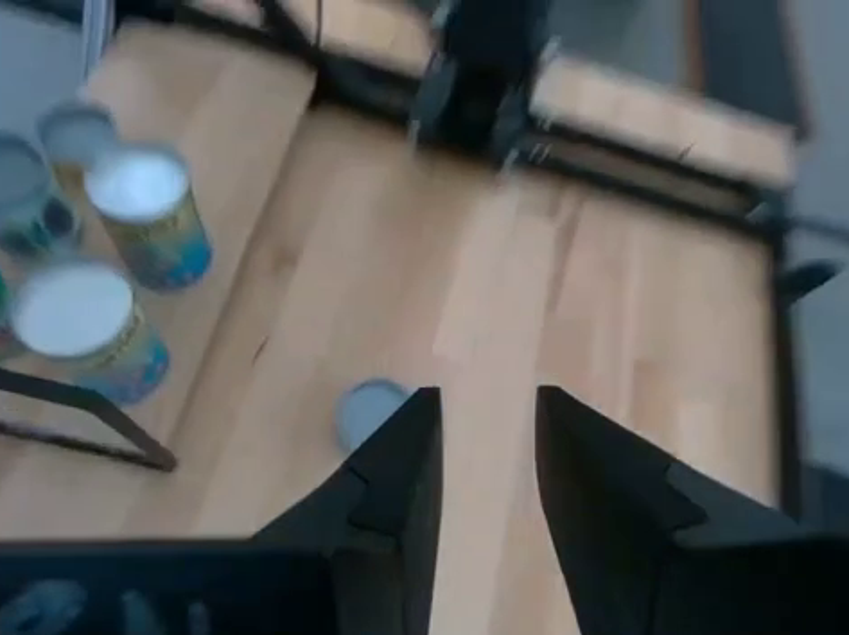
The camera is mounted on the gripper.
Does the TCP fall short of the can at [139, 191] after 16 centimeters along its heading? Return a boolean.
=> True
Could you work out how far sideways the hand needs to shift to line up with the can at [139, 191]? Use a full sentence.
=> The sideways correction needed to align the end effector with the can at [139, 191] is 21.0 centimeters left.
